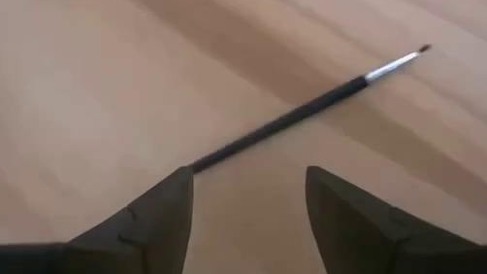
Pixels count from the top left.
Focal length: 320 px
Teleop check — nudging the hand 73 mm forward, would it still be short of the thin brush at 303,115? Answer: No.
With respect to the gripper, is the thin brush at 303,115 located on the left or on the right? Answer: Right.
